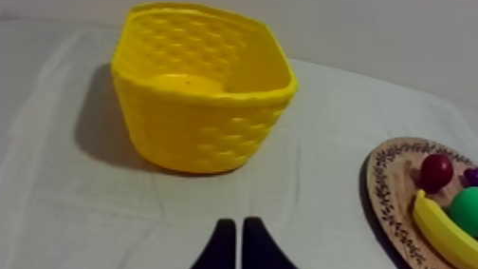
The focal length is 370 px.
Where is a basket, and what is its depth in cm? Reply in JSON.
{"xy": [227, 64], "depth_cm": 53.7}
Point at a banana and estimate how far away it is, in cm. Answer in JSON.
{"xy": [462, 250], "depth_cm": 35.7}
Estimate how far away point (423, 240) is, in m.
0.389
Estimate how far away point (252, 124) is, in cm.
36.3
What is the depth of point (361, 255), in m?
0.368
